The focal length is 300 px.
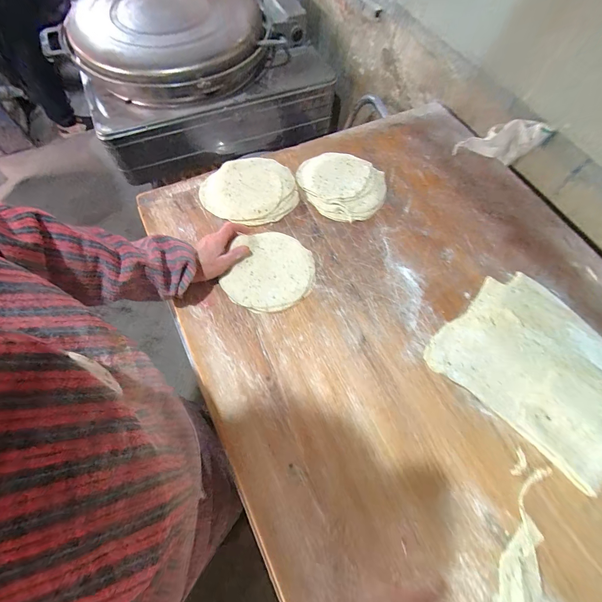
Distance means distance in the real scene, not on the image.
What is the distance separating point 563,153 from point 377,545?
0.769 metres

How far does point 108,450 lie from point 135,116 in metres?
1.200

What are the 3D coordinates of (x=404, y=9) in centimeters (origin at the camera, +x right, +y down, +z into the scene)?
(26.7, -74.8, 76.2)

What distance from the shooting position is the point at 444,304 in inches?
21.42

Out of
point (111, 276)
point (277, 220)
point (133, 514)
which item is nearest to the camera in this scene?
point (133, 514)

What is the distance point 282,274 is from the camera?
0.542m

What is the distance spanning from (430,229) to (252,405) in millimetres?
488

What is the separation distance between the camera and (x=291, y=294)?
526mm

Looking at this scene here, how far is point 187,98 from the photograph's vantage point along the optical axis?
944 mm

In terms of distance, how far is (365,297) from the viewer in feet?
1.789

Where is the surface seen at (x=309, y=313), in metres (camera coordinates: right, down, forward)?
(0.015, 0.022, 0.527)

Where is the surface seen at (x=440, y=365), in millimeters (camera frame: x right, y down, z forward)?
(230, 107, 491)

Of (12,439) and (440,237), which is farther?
(440,237)

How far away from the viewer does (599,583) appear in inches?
15.59

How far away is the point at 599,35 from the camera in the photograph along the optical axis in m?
0.514

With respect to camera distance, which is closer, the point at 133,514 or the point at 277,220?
the point at 133,514

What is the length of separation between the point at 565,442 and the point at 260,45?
4.341ft

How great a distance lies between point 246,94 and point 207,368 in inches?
37.47

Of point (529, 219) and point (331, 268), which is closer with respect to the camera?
point (331, 268)

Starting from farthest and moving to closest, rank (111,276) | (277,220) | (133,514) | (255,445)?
(277,220) → (255,445) → (111,276) → (133,514)

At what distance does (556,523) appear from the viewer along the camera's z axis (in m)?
0.423

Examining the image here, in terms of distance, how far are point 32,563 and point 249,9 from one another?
1.447 m

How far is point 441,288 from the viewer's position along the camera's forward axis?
1.824 feet
